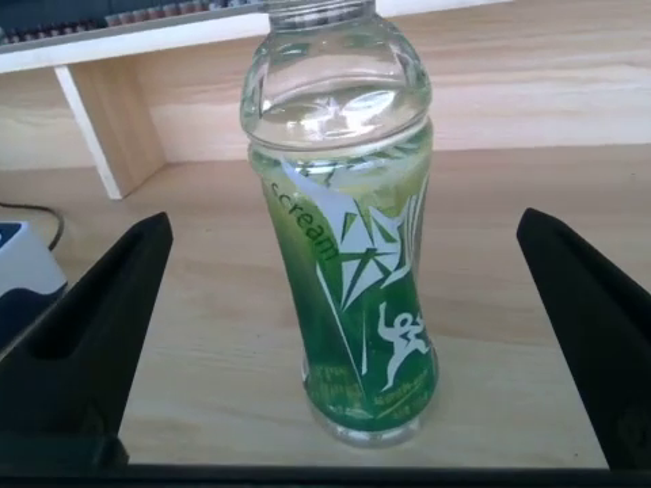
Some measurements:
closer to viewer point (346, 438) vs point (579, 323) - Point (579, 323)
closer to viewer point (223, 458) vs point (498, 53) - Point (223, 458)
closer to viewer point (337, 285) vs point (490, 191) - Point (337, 285)
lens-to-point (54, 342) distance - 3.2 in
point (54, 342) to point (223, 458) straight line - 7.6 in
